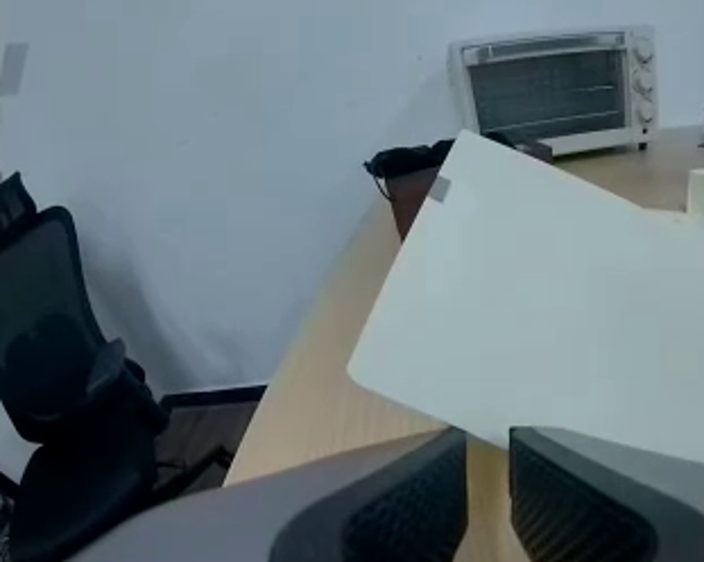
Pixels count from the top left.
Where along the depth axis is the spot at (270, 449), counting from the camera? It's 0.228 m away.
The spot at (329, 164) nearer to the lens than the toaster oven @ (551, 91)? no
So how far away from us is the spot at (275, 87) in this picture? The spot at (275, 87) sits about 0.874 m away.
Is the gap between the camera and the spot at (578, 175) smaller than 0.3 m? no
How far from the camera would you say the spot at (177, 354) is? Maybe 1.499 m.
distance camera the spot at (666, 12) The depth is 0.488 m.
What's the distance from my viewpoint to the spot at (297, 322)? Looks like 1.266 m.
